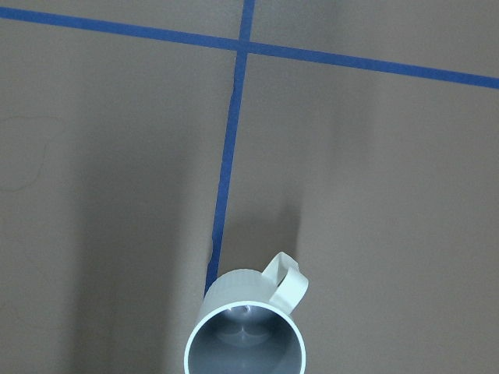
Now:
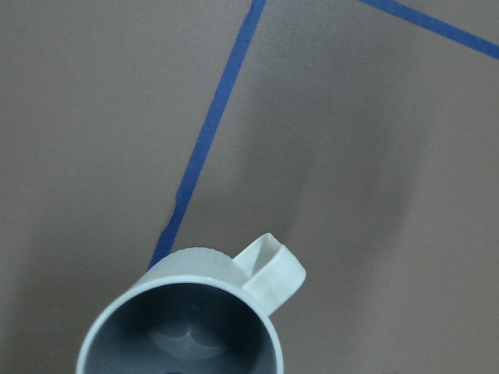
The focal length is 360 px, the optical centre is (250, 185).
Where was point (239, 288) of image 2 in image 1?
[268, 303]
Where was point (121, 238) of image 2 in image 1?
[181, 274]
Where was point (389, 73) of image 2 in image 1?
[345, 110]
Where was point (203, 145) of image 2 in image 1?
[222, 196]
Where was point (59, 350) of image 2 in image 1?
[159, 358]
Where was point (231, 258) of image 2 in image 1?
[261, 272]
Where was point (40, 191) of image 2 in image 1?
[119, 255]
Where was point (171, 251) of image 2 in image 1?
[217, 276]
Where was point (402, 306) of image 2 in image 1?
[391, 277]
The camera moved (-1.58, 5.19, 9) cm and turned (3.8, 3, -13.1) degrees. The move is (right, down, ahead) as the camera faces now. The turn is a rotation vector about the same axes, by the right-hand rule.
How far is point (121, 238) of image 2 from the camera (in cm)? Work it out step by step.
Same point in image 1: (181, 274)
Lens distortion: small
Corrected for the turn = (181, 274) rotated by (-3.8, -3, 13.1) degrees = (138, 280)
Shift in y = 280 - 238 = 42 px
Pixels from centre = 280 - 185 = 95 px
Depth = (focal length × move down - pixels from centre × move ahead) / shift = (360 × 5.19 - 95 × 9) / 42 = (1868.4 - 855) / 42 = 1013.4 / 42 = 24.1 cm
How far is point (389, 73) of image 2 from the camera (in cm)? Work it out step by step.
Same point in image 1: (345, 110)
Lens distortion: small
Corrected for the turn = (345, 110) rotated by (-3.8, -3, 13.1) degrees = (336, 156)
Shift in y = 156 - 73 = 83 px
Pixels from centre = 156 - 185 = -29 px
Depth = (focal length × move down - pixels from centre × move ahead) / shift = (360 × 5.19 - (-29) × 9) / 83 = (1868.4 - (-261)) / 83 = 2129.4 / 83 = 25.7 cm
